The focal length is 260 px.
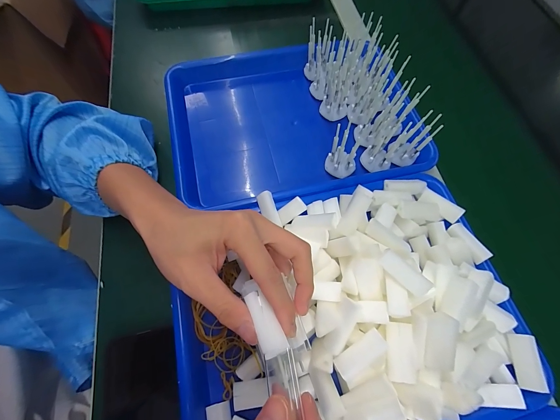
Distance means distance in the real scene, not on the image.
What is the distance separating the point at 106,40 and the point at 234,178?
1.026 meters

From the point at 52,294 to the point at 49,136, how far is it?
16.8 cm

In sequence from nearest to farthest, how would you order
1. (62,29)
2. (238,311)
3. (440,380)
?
(238,311), (440,380), (62,29)

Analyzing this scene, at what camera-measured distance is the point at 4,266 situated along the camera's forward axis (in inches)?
8.95

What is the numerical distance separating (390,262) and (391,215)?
0.074 metres

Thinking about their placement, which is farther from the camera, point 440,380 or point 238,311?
point 440,380

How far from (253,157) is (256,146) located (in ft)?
0.064

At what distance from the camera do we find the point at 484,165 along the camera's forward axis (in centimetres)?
89.4

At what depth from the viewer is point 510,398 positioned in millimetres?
225

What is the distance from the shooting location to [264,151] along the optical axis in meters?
0.357

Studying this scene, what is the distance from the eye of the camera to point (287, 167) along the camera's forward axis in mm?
353

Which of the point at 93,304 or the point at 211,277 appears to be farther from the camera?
the point at 93,304

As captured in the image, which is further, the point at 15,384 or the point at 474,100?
the point at 474,100

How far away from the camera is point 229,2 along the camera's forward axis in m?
0.468

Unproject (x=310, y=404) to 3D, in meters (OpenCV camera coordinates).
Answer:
(0.018, 0.114, 0.152)

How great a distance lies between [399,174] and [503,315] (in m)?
0.176

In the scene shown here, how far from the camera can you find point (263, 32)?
1.587 ft

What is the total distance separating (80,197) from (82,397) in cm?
26.2

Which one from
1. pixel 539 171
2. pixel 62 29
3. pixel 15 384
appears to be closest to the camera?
pixel 15 384

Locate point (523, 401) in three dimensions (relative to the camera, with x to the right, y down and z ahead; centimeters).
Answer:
(20.7, 16.3, 22.1)

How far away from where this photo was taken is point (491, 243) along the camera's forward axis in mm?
876

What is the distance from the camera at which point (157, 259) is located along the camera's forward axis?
0.203m

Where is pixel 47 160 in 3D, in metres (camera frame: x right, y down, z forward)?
(-0.240, -0.051, 0.268)
